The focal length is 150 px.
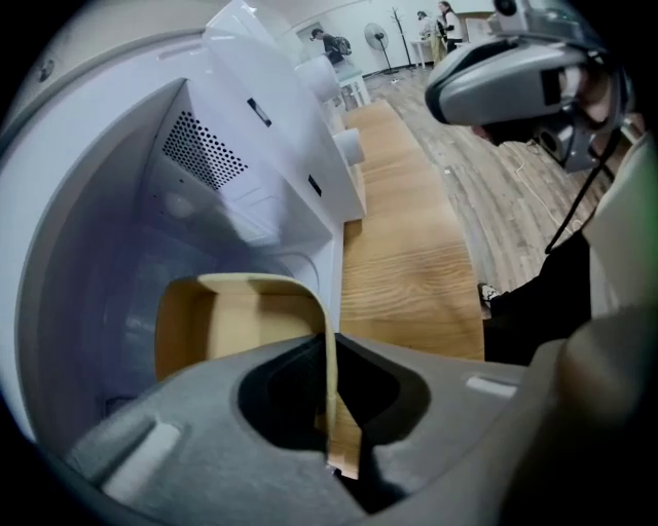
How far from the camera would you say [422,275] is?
0.528 ft

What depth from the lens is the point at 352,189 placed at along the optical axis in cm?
15.8

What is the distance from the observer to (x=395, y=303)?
6.45 inches

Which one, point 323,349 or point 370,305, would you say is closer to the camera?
point 323,349

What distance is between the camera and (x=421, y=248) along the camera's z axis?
0.171 meters

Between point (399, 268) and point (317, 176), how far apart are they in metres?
0.137

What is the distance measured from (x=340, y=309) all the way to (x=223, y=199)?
17.5 cm

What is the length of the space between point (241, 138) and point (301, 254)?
0.439ft

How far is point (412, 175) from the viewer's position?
0.210 meters

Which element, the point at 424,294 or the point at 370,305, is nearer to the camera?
the point at 424,294

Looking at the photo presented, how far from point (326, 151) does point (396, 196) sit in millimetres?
139

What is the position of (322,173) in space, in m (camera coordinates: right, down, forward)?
(-0.005, -0.082, 0.136)

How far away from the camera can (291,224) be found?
15.5cm

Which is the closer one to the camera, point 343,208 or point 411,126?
point 343,208

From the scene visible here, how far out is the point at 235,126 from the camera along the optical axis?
6.4cm

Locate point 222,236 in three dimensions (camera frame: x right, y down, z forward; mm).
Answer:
(-142, -31, 186)

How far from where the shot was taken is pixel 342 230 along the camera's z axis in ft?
0.676
